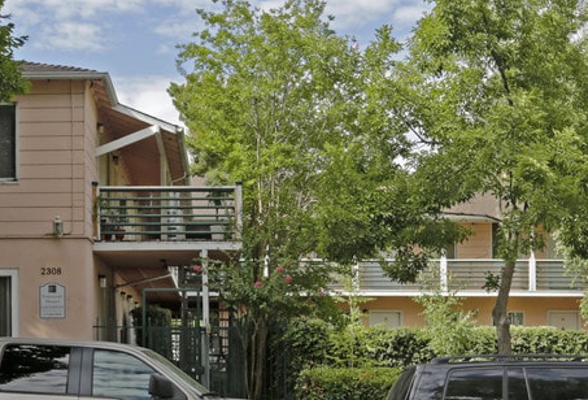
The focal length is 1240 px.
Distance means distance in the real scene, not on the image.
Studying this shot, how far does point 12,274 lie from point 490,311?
2403 cm

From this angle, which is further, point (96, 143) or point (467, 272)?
point (467, 272)

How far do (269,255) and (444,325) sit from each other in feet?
19.9

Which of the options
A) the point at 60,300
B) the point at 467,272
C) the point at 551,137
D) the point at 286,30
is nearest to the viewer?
the point at 551,137

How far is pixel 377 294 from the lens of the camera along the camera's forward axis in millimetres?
39738

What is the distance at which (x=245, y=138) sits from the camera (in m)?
25.0

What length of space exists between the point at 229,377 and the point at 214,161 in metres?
8.39

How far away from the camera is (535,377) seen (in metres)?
11.8

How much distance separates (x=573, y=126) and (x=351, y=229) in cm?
316

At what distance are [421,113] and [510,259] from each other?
7.79ft

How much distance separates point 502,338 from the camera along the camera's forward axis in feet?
57.6

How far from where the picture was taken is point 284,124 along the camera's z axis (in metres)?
24.9

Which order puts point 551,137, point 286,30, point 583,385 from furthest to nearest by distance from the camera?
point 286,30 > point 551,137 > point 583,385

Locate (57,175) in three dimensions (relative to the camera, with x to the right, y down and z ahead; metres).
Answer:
(-3.89, -0.40, 20.16)

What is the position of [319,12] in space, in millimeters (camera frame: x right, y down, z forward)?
(516, -3866, 25944)

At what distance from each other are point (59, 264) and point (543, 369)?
1030cm

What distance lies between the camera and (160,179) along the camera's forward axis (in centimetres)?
2941

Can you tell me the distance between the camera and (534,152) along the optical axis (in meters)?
15.9

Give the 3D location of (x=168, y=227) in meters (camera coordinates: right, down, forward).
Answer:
(-2.22, 0.49, 21.77)

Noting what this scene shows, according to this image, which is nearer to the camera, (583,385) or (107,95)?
(583,385)

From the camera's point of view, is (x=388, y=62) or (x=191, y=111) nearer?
(x=388, y=62)

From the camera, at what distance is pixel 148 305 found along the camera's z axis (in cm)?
3444

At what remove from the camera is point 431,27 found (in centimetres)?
1653
